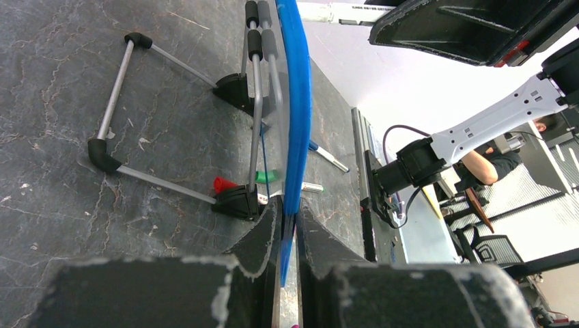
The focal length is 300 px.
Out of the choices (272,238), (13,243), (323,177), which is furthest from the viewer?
(323,177)

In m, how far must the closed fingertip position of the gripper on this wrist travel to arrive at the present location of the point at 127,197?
0.124

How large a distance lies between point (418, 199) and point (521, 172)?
302.2 centimetres

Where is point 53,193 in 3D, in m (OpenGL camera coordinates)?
(-0.138, -0.016, -0.168)

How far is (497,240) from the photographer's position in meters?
2.564

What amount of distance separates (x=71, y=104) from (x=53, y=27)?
0.229 feet

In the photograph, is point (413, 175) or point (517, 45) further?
point (413, 175)

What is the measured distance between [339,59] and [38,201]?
0.750 meters

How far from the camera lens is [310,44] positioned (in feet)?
2.533

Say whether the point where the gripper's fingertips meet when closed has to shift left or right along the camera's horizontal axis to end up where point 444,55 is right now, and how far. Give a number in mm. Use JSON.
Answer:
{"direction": "right", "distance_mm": 92}

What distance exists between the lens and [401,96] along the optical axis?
851mm

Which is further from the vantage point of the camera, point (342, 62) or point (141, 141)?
point (342, 62)

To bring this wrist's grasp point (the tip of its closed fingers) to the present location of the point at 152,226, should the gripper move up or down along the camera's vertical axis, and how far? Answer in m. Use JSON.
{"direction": "down", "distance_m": 0.024}

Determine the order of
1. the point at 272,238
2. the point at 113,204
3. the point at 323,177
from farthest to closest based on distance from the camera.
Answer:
the point at 323,177 > the point at 113,204 > the point at 272,238

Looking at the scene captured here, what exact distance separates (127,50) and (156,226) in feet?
0.541

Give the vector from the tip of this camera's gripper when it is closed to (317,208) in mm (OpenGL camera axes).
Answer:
(33, -40, -250)

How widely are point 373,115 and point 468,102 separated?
0.266 metres

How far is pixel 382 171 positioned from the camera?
623 millimetres

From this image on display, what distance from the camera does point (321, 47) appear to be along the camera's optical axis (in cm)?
77.6

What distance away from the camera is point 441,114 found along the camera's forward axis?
2.885 ft

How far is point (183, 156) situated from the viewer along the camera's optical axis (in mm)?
258

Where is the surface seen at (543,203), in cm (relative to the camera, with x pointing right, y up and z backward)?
(267.0, -41.3, -313.4)

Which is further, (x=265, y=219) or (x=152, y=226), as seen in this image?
(x=152, y=226)

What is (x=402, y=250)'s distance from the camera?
1.890 ft

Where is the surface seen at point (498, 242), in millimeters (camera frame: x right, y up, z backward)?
(1778, -671, -2559)

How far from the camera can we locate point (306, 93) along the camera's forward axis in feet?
0.270

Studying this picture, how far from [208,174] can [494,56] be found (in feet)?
0.766
